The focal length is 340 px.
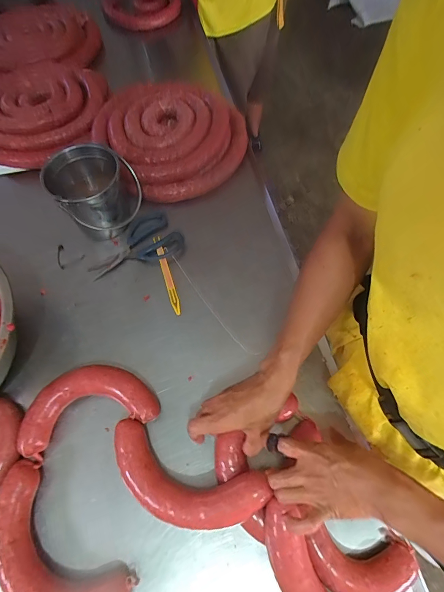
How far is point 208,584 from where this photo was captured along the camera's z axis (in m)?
0.454

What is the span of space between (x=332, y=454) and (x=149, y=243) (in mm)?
496

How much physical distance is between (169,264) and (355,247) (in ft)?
1.218

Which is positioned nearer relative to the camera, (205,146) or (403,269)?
(403,269)

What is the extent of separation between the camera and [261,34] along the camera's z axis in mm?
1142

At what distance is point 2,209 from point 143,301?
377 millimetres

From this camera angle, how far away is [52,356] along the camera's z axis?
58.0 cm

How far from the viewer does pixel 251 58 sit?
46.44 inches

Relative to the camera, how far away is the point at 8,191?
720mm

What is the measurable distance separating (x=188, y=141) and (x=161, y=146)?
0.193ft

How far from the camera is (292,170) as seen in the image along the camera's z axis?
1.857m

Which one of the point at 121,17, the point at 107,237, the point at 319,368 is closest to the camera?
the point at 319,368

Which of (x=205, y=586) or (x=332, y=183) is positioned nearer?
(x=205, y=586)

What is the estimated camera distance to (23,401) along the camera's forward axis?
56.2 centimetres

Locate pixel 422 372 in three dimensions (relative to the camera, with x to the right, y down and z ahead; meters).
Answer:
(0.190, 0.073, 0.319)

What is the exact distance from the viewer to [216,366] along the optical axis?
1.891 feet

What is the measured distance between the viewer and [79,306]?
0.626m

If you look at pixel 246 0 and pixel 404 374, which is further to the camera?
pixel 246 0

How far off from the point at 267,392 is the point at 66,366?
0.348 m

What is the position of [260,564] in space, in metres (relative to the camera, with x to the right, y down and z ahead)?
(0.053, 0.368, 0.466)

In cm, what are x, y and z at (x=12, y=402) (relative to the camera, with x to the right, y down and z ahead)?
(-33.1, 16.8, 54.0)

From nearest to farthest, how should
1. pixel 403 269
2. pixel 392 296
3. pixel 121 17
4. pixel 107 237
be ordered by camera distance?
pixel 403 269, pixel 392 296, pixel 107 237, pixel 121 17

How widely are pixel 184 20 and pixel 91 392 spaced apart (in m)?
1.252
